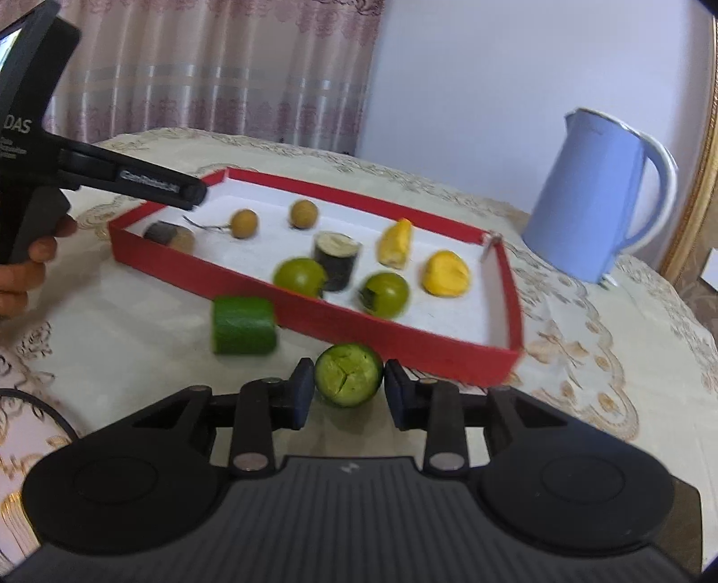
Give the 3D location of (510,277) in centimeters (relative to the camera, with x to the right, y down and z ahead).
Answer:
(13.2, -0.6, 25.3)

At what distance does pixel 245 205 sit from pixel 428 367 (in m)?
0.267

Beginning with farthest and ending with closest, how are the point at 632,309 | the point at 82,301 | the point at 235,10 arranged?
the point at 235,10, the point at 632,309, the point at 82,301

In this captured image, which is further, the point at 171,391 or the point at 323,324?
the point at 323,324

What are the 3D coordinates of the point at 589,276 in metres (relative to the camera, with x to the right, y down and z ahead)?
(0.330, -0.011, 0.375)

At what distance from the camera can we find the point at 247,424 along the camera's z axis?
70 mm

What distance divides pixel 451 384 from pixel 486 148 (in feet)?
3.725

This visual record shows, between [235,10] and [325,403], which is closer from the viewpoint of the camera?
[325,403]

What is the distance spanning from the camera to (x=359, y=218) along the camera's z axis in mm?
348

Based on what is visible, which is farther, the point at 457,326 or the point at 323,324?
the point at 457,326

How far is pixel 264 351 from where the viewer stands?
0.177m

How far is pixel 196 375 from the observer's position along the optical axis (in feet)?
0.530

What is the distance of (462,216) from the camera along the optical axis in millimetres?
466

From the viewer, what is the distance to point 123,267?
0.729ft

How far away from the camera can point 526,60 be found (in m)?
0.788

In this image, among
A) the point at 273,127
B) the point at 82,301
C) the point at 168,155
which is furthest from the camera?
the point at 273,127

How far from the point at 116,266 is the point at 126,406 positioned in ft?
0.464

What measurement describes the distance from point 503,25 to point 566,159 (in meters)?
0.841

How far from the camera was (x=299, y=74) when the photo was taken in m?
1.036

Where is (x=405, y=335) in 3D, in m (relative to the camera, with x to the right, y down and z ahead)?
(0.030, 0.028, 0.181)

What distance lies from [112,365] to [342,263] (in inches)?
6.44

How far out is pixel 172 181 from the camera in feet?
0.502

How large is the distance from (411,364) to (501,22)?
1.197m
